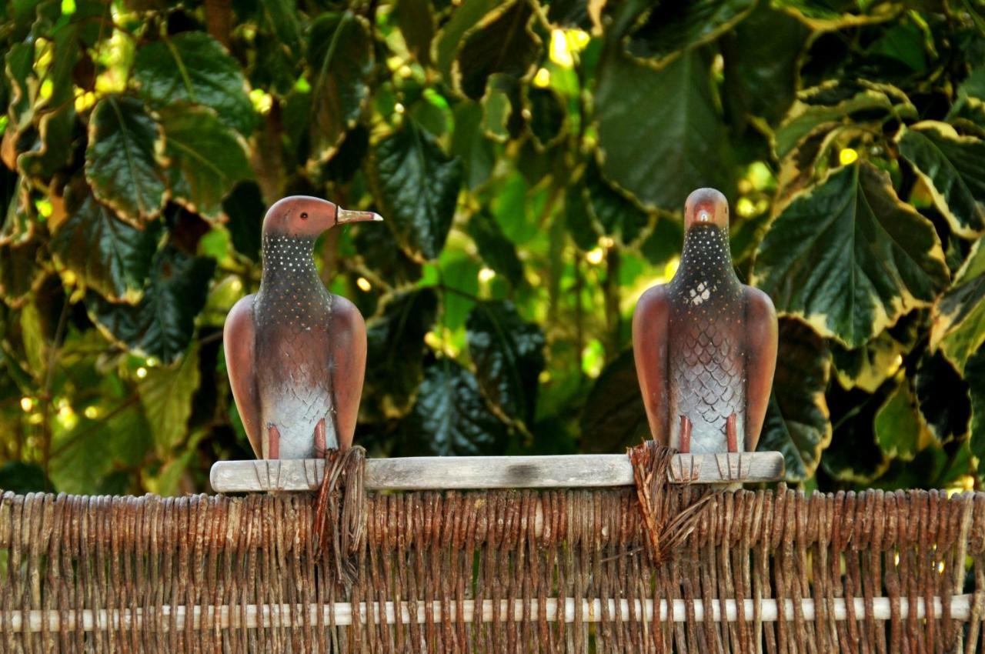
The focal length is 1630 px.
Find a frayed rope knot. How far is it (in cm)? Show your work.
Location: (341, 512)
Edge pixels: (338, 581), (344, 450)
Size in the image = sqrt((344 - 338)^2 + (581 - 450)^2) = 131 px
Actual size: about 11.0 cm
Distance from the camera = focal length * actual size / size in the image = 1630 * 11.0 / 131 = 136.9 cm
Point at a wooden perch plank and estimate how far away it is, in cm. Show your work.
Location: (493, 472)
Edge pixels: (210, 475), (781, 468)
Size in the image = sqrt((781 - 210)^2 + (475 - 468)^2) = 571 px
Actual size: about 48.2 cm
Distance from the camera = focal length * actual size / size in the image = 1630 * 48.2 / 571 = 137.6 cm
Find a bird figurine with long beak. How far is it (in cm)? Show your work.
Location: (706, 344)
Edge pixels: (703, 188), (706, 452)
Size in the image = sqrt((706 - 703)^2 + (452 - 188)^2) = 264 px
Actual size: about 23.3 cm
Distance from the camera = focal length * actual size / size in the image = 1630 * 23.3 / 264 = 143.9 cm
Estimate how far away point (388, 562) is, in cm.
140.3
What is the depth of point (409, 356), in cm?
214.9
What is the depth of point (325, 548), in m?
1.388
